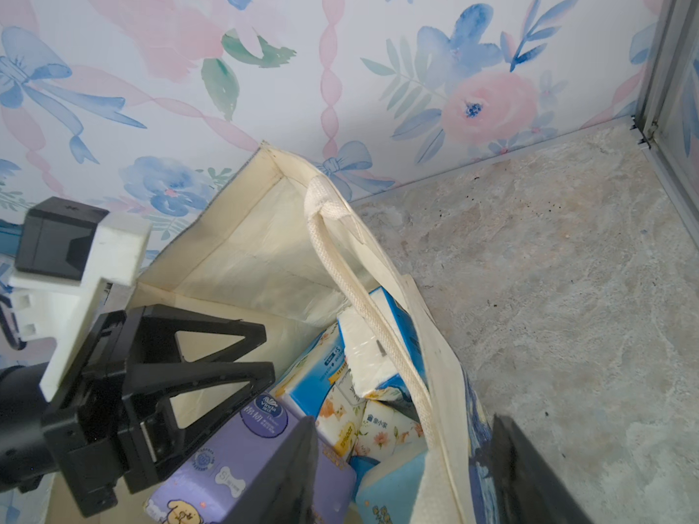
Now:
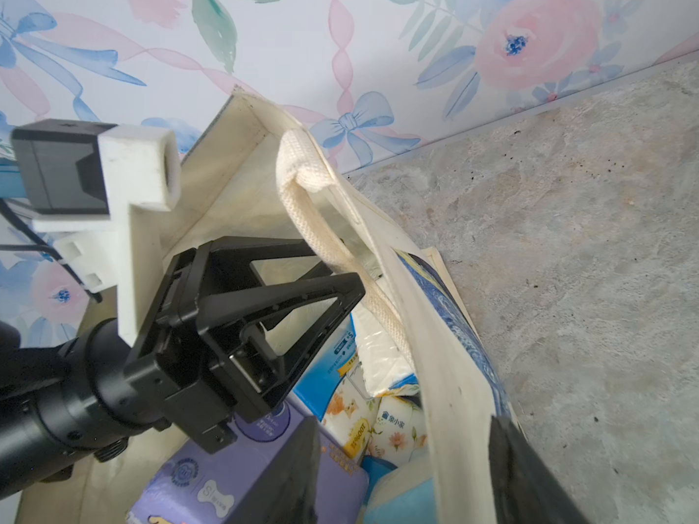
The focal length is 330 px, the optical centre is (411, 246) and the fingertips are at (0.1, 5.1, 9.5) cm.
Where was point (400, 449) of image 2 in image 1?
[384, 447]
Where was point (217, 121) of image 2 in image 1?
[245, 167]
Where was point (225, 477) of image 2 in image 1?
[236, 465]
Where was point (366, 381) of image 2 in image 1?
[355, 384]
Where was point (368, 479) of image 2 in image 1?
[355, 476]
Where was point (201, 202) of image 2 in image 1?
[224, 229]
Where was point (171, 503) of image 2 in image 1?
[192, 485]
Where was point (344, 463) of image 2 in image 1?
[335, 459]
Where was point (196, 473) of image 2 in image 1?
[213, 460]
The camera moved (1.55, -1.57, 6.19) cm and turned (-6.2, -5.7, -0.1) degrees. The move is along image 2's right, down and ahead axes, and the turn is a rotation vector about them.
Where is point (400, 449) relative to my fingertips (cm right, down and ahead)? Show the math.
Same point in image 1: (384, 447)
Lens distortion: small
With the camera's turn undone = (384, 447) rotated by (6.2, 5.7, 0.1) degrees = (417, 400)
Disparity in y = 400 - 449 = -49 px
Pixels from centre = 400 - 246 = 154 px
Depth = (focal length · move down - pixels from centre · move ahead) / disparity = (330 · (-1.57) - 154 · 6.19) / (-49) = (-518.1 - 953.26) / (-49) = -1471.36 / (-49) = 30.0 cm
Right of the camera ≈ -0.9 cm
Down from the camera ≈ 17.2 cm
Offset = (right, down, depth) - fingertips = (-0.9, 17.2, 30.0) - (0.1, 5.1, 9.5) = (-1.0, 12.1, 20.5) cm
Between the fingers? no
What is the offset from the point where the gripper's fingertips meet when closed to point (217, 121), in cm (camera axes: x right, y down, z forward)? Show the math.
Same point in image 1: (245, 167)
Lens distortion: small
With the camera's turn undone = (245, 167) rotated by (6.2, 5.7, 0.1) degrees = (280, 132)
Disparity in x = 280 - 217 = 63 px
Pixels from centre = 280 - 411 = -131 px
Depth = (focal length · move right - pixels from centre · move ahead) / disparity = (330 · 1.55 - (-131) · 6.19) / 63 = (511.5 - (-810.89)) / 63 = 1322.39 / 63 = 21.0 cm
Right of the camera ≈ -12.3 cm
Down from the camera ≈ -7.5 cm
Offset = (right, down, depth) - fingertips = (-12.3, -7.5, 21.0) - (0.1, 5.1, 9.5) = (-12.4, -12.6, 11.5) cm
Between the fingers? no
